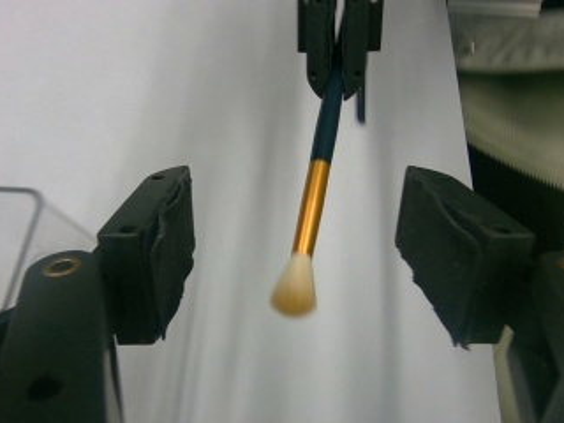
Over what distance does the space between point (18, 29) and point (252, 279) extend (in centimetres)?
26.7

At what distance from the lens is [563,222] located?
238mm

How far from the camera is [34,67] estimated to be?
27.0 cm

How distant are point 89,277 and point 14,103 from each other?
0.254 metres

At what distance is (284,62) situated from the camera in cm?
26.8

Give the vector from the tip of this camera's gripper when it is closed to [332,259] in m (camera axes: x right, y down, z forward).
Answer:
(0.026, 0.031, 0.105)

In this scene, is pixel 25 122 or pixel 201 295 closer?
pixel 201 295

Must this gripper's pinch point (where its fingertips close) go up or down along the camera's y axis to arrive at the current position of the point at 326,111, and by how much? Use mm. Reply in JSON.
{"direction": "up", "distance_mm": 33}

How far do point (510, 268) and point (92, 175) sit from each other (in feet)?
0.755

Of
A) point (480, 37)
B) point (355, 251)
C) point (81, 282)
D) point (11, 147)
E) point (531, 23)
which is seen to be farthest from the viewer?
point (480, 37)

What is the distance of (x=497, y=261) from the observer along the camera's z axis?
2.98 inches

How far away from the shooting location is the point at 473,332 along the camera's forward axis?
82 mm

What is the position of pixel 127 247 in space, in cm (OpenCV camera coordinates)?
(-3.1, 0.7, 7.5)

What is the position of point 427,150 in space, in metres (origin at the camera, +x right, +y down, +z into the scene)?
(0.090, -0.038, 0.239)

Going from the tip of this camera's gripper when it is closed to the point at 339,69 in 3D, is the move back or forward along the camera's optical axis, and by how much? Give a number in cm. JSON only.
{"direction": "forward", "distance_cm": 4.6}

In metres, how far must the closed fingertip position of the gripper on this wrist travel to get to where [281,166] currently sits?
0.130

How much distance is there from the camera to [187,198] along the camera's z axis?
0.102 metres

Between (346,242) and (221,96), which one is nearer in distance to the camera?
(346,242)

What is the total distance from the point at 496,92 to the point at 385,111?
0.135 m

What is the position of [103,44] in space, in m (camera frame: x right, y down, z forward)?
(-0.132, -0.123, 0.277)

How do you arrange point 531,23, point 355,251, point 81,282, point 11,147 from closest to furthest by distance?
point 81,282 < point 355,251 < point 11,147 < point 531,23

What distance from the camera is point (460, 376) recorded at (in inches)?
7.44

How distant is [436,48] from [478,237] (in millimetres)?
238

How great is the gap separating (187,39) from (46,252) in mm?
175

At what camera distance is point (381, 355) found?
0.633ft

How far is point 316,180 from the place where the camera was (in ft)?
0.394

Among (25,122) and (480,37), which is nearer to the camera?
(25,122)
